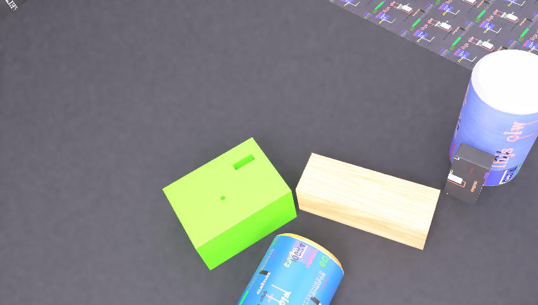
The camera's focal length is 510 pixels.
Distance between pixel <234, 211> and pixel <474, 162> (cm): 20.8 cm
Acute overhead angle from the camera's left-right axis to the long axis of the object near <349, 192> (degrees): 24 degrees
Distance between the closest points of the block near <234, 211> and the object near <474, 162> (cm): 14.2 cm
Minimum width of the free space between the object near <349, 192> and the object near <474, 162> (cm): 2.2 cm
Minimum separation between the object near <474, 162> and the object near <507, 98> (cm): 0.5 cm
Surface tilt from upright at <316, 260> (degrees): 65 degrees
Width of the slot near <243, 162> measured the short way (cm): 0.7 cm
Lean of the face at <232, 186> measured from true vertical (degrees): 90 degrees
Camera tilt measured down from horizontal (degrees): 57 degrees
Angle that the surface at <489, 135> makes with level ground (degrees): 90 degrees
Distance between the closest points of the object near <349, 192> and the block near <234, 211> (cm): 0.6 cm
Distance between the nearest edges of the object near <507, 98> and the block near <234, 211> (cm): 16.0 cm
